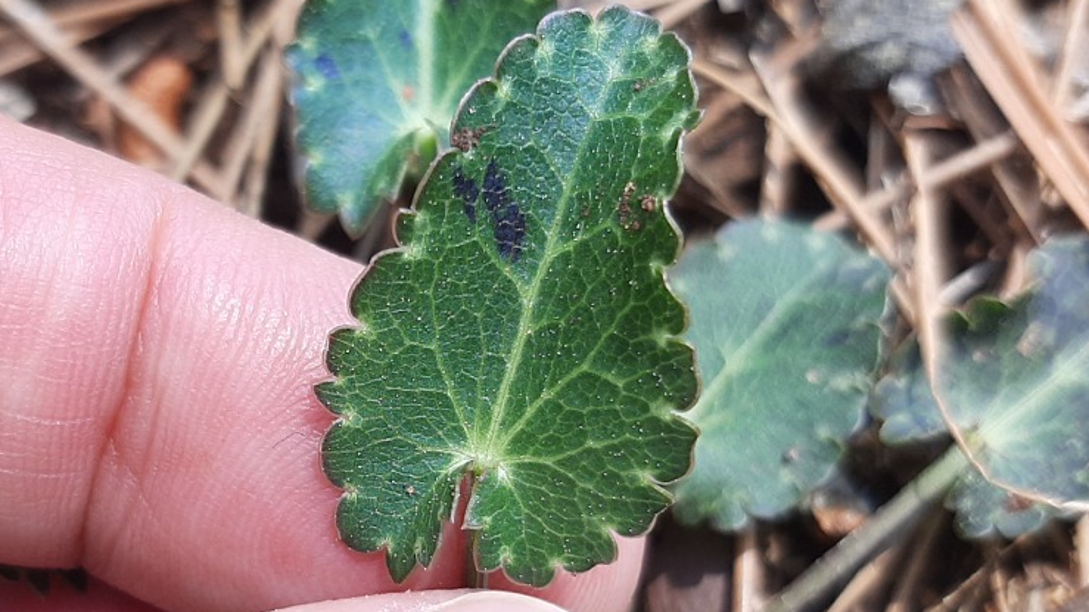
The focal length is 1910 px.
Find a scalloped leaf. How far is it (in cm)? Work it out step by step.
Location: (526, 314)
Opposite edges: (425, 564), (616, 9)
Size in pixels = √((616 − 425)² + (564 − 9)²) = 587 px
Actual size ≈ 2.4 cm
Depth = focal length × actual size / size in pixels = 1910 × 2.4 / 587 = 7.8 cm
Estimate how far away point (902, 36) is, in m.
0.10
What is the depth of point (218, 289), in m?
0.10
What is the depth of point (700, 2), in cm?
10.9
